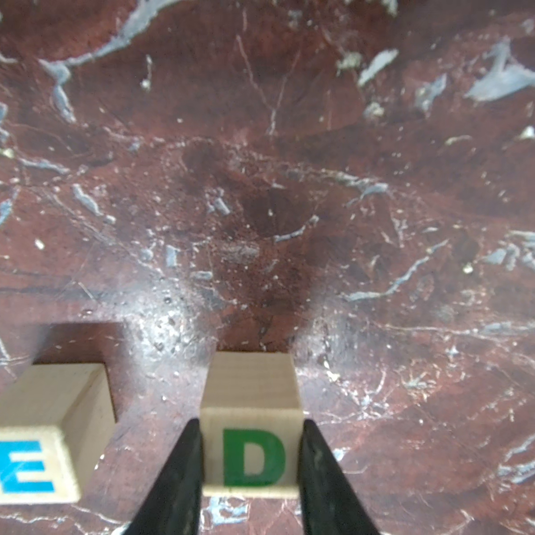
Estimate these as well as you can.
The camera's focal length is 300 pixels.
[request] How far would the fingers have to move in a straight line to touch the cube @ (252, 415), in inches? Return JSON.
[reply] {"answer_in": 0.6}
